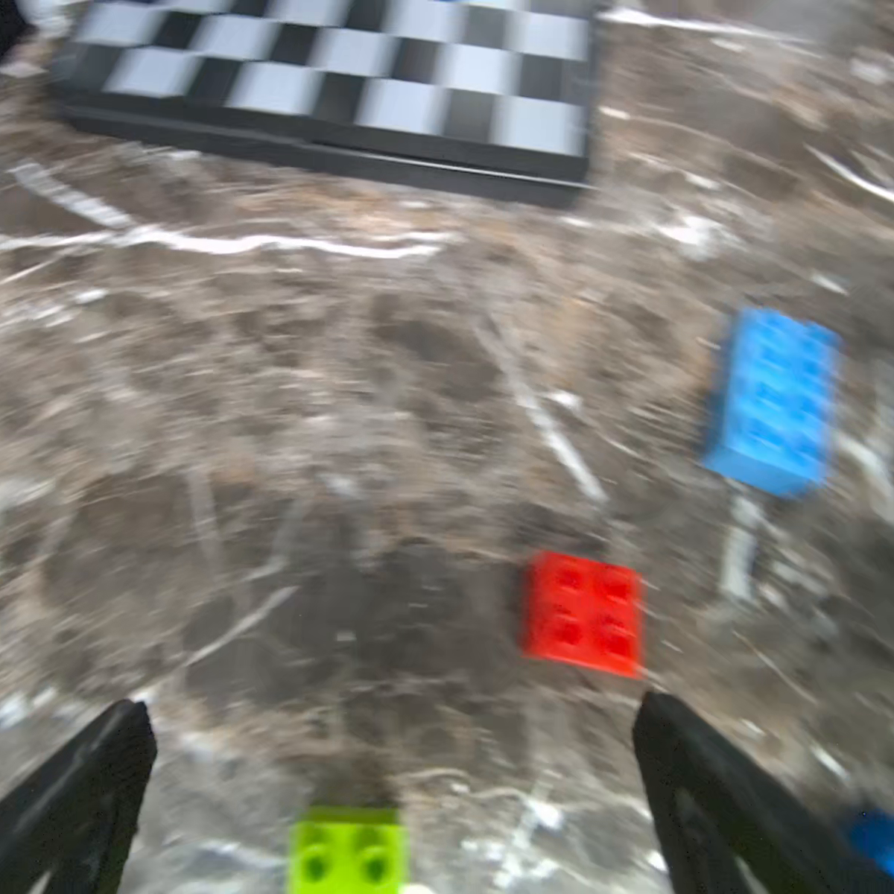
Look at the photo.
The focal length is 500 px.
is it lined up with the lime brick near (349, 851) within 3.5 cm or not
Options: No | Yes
No
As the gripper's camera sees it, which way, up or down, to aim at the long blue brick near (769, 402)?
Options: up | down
up
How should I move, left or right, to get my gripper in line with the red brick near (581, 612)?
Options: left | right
right
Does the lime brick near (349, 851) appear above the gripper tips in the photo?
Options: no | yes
no
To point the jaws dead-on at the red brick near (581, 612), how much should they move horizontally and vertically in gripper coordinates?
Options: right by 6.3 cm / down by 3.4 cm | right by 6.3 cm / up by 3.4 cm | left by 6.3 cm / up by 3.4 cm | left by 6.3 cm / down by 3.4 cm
right by 6.3 cm / down by 3.4 cm
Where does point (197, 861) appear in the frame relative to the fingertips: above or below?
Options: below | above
below
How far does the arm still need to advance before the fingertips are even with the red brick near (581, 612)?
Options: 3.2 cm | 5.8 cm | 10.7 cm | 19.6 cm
5.8 cm
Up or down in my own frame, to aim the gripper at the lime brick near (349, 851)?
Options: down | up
down
